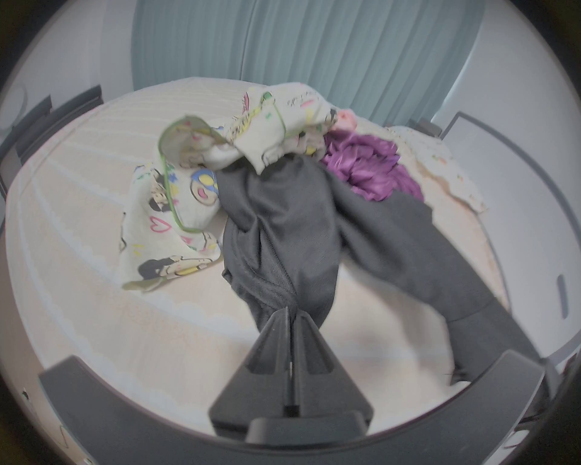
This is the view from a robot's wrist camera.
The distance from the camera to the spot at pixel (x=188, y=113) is twenty-nine centimetres.
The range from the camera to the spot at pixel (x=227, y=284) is twelve centimetres.
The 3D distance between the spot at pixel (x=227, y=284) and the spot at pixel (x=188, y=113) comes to forty-three centimetres.
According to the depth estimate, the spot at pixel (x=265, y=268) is eleven centimetres from the camera.
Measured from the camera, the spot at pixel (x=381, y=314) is fourteen centimetres away.
